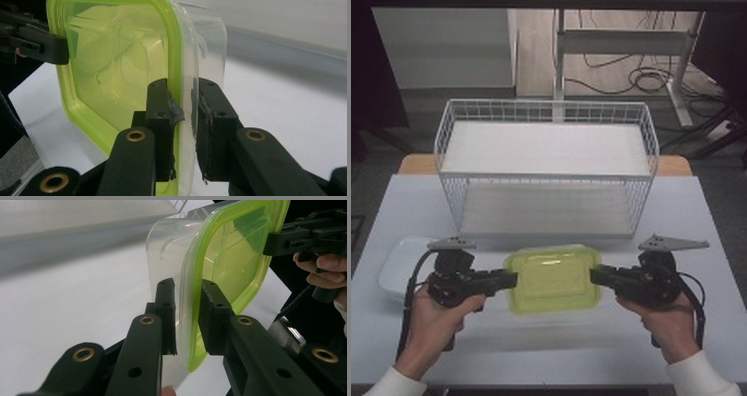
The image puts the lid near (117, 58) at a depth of 17cm.
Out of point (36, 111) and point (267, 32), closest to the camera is point (267, 32).
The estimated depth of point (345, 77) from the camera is 24cm.
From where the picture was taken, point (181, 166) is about 10cm away.
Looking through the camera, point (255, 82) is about 27cm away.
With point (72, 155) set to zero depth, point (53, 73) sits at 14cm.
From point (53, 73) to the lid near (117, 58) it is 35cm.
